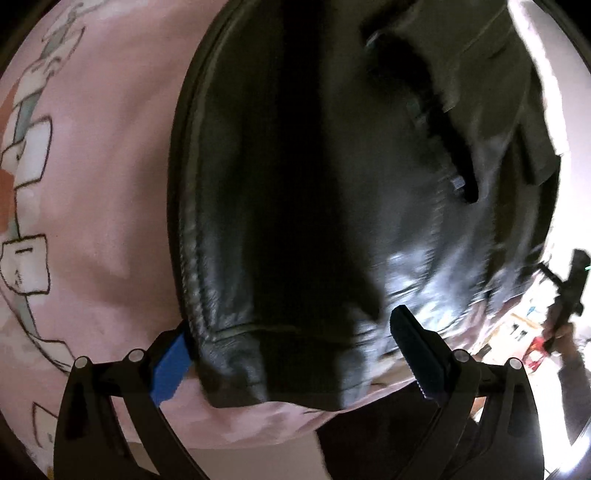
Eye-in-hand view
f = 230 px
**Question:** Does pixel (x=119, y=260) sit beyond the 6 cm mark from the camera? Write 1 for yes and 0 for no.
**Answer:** 1

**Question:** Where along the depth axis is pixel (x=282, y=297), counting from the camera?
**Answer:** The camera is 11.5 cm from pixel (x=282, y=297).

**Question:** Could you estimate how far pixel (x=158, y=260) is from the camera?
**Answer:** About 10.4 cm.

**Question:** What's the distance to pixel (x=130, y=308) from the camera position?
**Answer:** Maybe 10.5 cm.

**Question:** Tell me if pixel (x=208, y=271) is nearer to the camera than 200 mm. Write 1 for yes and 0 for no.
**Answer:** 1

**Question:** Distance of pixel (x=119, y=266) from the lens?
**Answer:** Pixel (x=119, y=266) sits about 9.7 cm away.

